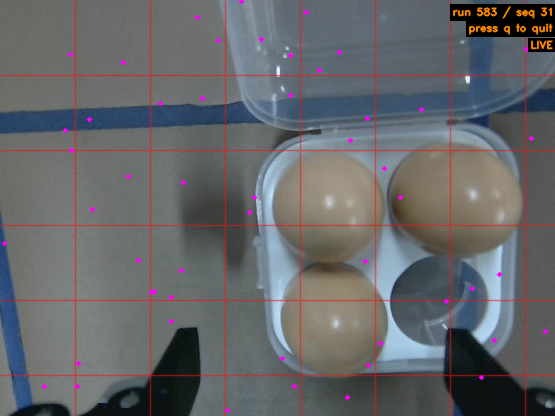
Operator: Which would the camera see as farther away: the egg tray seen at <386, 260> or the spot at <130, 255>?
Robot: the spot at <130, 255>
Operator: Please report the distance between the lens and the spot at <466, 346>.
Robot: about 124 millimetres
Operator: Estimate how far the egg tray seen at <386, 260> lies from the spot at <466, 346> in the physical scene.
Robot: about 51 millimetres
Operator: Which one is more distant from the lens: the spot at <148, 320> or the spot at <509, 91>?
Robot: the spot at <148, 320>
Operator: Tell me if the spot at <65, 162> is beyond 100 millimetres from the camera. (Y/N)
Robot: Y
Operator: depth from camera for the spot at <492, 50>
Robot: about 183 millimetres
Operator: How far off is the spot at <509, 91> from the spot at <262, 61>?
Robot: about 116 millimetres
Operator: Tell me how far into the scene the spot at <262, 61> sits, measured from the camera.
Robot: about 187 millimetres
